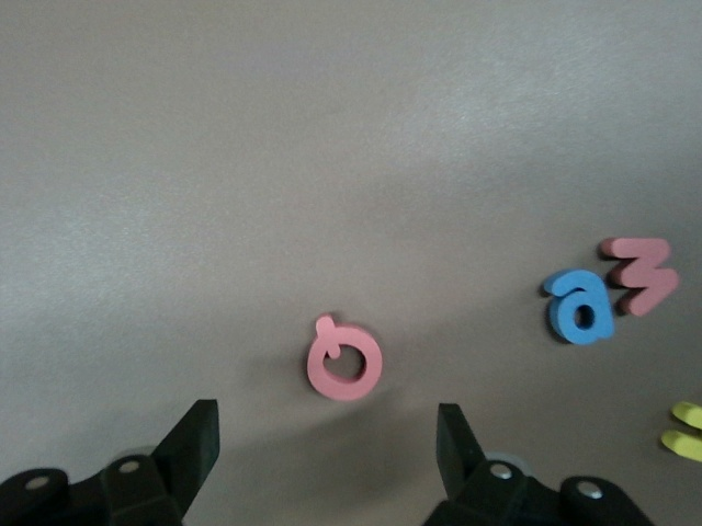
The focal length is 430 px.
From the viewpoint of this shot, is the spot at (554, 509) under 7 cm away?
no
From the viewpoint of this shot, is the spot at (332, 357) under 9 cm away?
no
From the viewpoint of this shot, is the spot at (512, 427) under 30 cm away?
yes
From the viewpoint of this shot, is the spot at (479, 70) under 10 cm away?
no
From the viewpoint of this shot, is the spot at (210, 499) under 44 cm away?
yes
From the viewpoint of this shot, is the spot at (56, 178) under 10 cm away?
no
